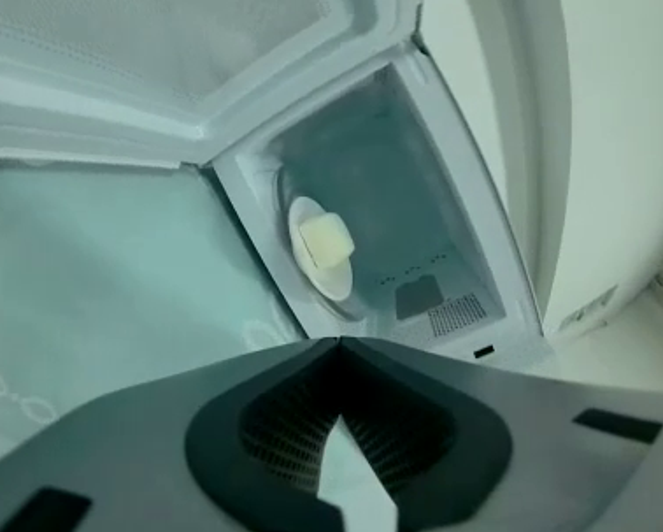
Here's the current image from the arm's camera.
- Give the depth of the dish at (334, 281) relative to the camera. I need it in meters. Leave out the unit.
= 0.309
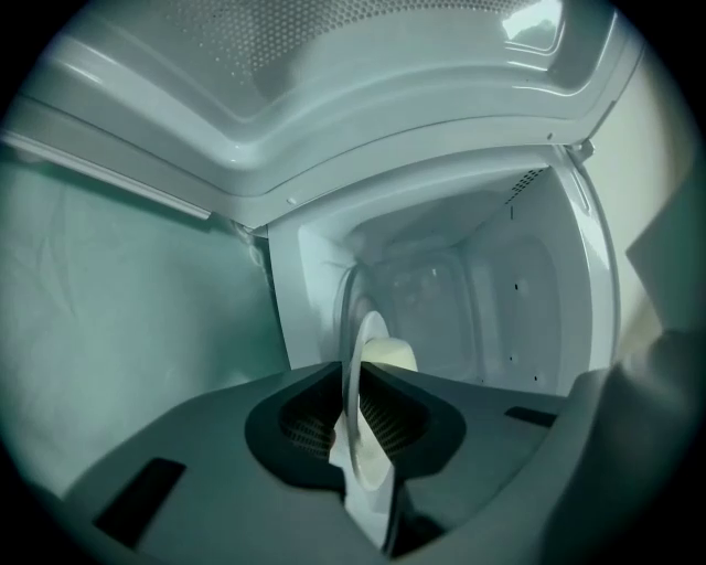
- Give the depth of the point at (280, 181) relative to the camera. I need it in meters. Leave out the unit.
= 0.073
